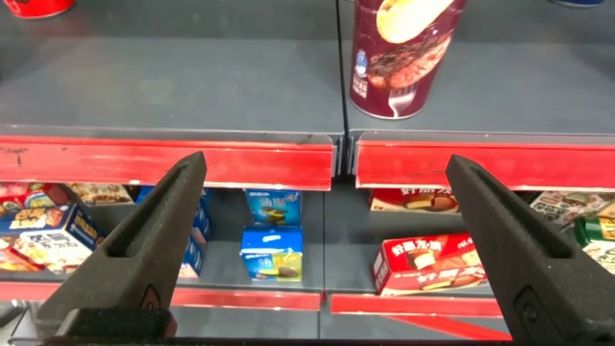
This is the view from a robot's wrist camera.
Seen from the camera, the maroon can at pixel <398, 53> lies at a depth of 20.6 centimeters.
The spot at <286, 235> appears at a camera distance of 48.7 centimeters.
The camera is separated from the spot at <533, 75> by 28.1 centimeters.
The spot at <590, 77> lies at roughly 27.7 centimeters from the camera.
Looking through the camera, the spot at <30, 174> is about 26.4 centimeters away.
